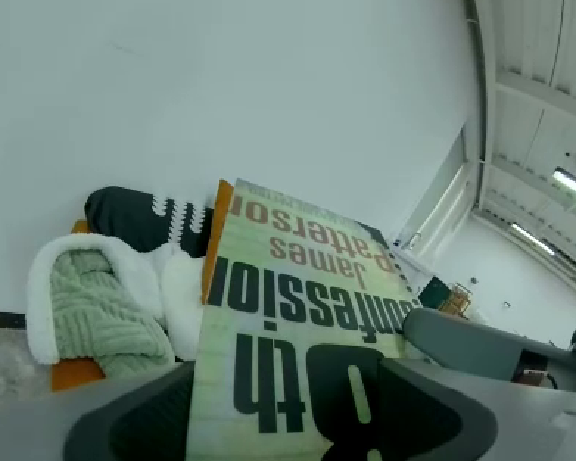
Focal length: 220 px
real distance pixel (286, 444) to the cover located at (295, 311) ... 2.5in.
pixel (369, 128) distance from viewpoint ... 43.2in.
farther item, the cover located at (295, 311) vs pixel (288, 399) ... The cover located at (295, 311).
Euclidean distance pixel (288, 399) to pixel (131, 181) ... 28.9in.
pixel (131, 181) z-depth ... 23.5in.
